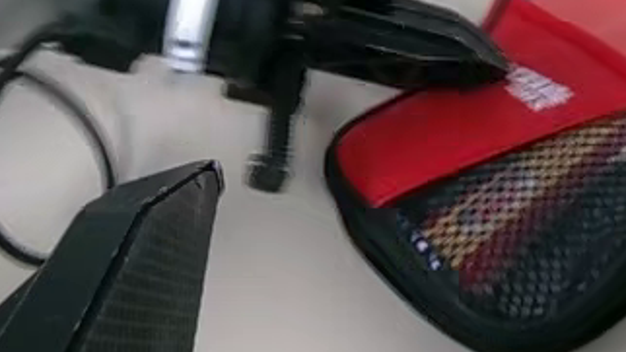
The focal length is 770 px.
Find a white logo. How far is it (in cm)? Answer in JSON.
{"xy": [533, 90], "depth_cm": 29.7}
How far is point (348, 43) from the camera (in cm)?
26.2
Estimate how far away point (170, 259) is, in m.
0.084
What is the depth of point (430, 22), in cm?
27.6
